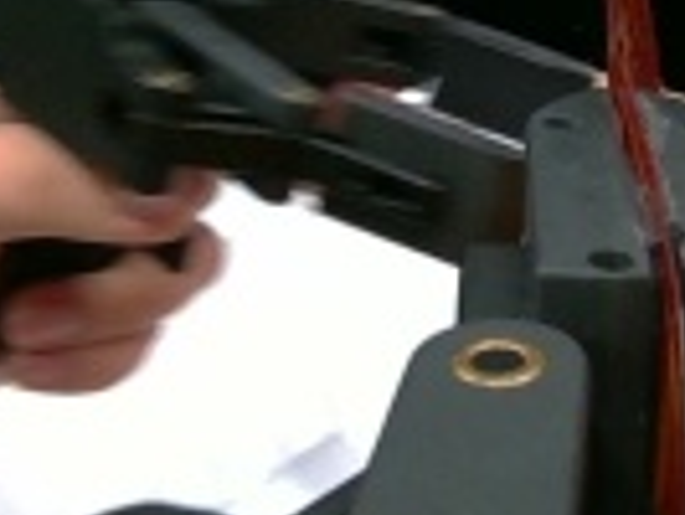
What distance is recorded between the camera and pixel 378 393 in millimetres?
468

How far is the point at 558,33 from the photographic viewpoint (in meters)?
1.699

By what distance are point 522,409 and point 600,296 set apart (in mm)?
15

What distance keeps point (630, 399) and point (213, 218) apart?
559mm

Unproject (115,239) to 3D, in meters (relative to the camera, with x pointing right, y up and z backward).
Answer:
(-0.044, 0.004, -0.236)

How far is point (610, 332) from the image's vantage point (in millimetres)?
79

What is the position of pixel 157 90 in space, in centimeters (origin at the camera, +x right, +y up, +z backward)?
(-3.0, 2.8, -19.3)

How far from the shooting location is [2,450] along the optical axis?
1.580 ft

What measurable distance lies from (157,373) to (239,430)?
65 millimetres

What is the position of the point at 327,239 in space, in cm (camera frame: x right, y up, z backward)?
(-0.5, 1.0, -59.2)

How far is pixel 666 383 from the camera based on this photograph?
80 millimetres

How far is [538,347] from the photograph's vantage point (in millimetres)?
72

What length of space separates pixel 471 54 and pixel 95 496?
10.08 inches

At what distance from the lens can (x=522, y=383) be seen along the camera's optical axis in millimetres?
69

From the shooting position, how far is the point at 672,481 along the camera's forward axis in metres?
0.081

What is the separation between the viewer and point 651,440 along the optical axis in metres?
0.082

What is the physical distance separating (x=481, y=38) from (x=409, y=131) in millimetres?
79
